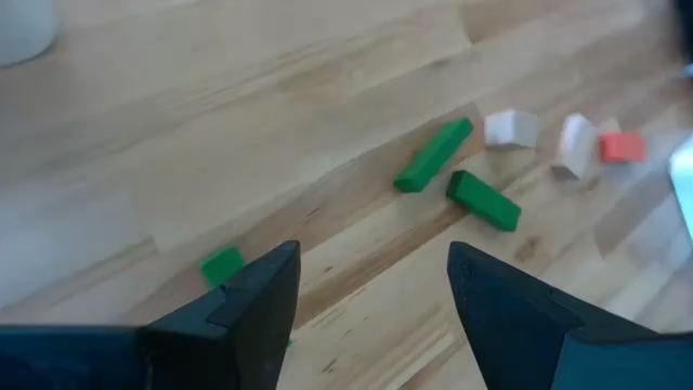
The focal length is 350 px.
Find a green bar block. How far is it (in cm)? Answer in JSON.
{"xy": [413, 179], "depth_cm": 26.0}
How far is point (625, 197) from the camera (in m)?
0.41
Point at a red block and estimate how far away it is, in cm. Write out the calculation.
Position in the image: (622, 145)
Opposite edges: (622, 132), (622, 161)
Size in the image = 161 - 132 = 29 px
True size ≈ 3.3 cm
Distance from the camera = focal length × true size / size in the image = 350 × 3.3 / 29 = 39.8 cm
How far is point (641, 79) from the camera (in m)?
0.43
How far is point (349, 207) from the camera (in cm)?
26.1
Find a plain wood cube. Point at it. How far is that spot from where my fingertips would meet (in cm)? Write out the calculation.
Where the fingertips would meet: at (381, 259), depth ≈ 11.0 cm
Plain wood cube: at (511, 130), depth ≈ 29.4 cm
Forward = object depth - fingertip depth = 29.4 - 11.0 = 18.4 cm
Right of the fingertips ≈ 12.7 cm
Down from the fingertips ≈ -7.6 cm
Distance = √(forward² + right² + down²) = √(18.4² + 12.7² + (-7.6)²) = 23.6 cm
